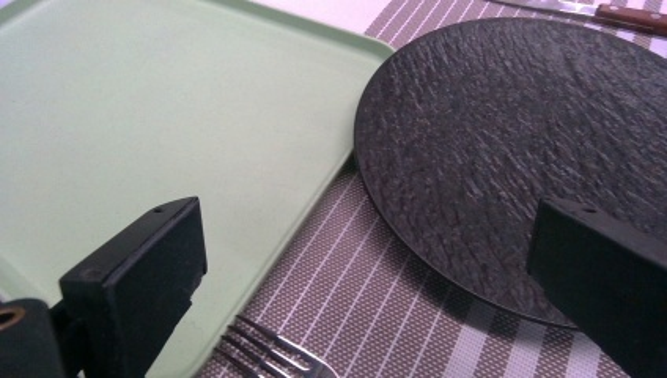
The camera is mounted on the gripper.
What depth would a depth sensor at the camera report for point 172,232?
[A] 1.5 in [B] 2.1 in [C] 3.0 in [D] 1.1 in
[C] 3.0 in
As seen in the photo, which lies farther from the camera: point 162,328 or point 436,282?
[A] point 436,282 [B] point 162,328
[A] point 436,282
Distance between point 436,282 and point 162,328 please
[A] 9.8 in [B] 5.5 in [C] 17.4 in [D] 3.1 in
[B] 5.5 in
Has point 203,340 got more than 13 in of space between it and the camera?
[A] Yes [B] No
[B] No
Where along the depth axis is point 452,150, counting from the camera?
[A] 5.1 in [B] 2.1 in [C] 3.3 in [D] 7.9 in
[D] 7.9 in
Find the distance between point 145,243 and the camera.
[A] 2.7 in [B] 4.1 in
[A] 2.7 in
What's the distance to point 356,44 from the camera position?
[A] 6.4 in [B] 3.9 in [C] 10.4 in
[C] 10.4 in
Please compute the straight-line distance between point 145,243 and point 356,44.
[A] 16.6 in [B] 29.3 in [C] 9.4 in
[C] 9.4 in
